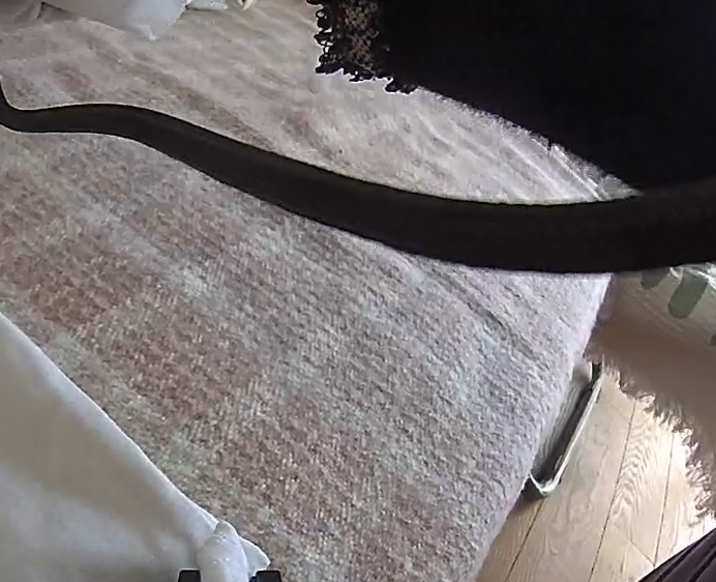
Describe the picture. A long dark strap-like band crosses above a pale pink and white checked cover, with black lace-edged fabric at the top right, white cloth at the lower left by the gripper, and wooden flooring at the lower right.
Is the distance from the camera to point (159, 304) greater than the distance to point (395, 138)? no
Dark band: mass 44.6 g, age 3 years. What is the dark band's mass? The dark band's mass is 44.6 g.
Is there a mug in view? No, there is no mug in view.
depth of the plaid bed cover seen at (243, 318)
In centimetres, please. 18.7
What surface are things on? They are on a soft, pale pink and white checked cover that looks like it is spread over a bed or sofa.
